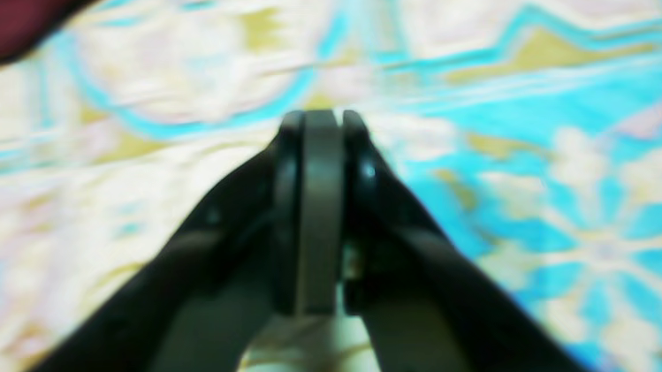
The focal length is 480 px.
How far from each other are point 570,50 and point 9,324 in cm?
17.4

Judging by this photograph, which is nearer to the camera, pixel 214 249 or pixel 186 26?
pixel 214 249

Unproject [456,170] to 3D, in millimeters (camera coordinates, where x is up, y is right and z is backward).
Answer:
(4, 34, -129)

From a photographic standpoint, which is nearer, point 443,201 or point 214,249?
point 214,249

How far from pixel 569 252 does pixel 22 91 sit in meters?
0.164

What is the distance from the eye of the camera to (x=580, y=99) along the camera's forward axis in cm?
12.9

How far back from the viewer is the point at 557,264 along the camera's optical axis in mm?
124

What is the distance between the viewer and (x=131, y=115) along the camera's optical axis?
5.56 inches

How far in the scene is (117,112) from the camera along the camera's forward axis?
0.465 ft

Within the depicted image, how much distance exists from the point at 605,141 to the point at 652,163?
0.042 ft

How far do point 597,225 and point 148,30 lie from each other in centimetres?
13.9

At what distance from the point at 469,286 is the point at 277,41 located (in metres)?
0.098

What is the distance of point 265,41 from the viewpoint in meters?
0.141

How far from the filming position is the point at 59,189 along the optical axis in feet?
0.457

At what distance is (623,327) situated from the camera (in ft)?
0.396

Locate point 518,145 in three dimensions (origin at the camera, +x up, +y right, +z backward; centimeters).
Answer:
(1.1, 5.0, -12.9)

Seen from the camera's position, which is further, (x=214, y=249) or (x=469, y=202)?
(x=469, y=202)

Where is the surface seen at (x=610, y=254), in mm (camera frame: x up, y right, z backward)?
(-17, 71, -124)

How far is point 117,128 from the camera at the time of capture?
0.141 m

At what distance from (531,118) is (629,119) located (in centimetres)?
2.5

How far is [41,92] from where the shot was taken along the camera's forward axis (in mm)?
144
